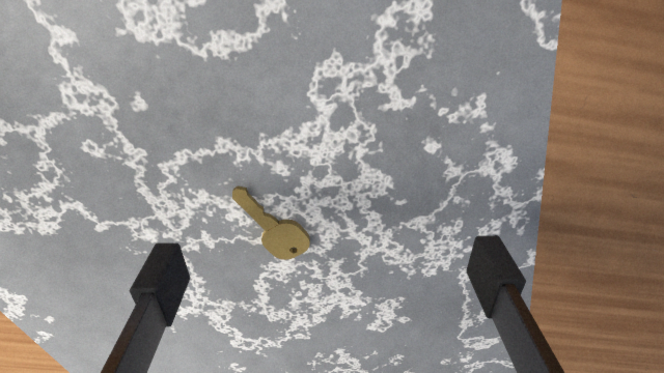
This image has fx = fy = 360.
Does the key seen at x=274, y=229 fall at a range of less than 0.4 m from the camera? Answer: yes
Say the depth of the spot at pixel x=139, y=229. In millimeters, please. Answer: 175 mm
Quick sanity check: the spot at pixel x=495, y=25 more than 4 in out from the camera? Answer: yes
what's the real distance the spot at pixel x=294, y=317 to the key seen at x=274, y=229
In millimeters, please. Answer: 70 mm
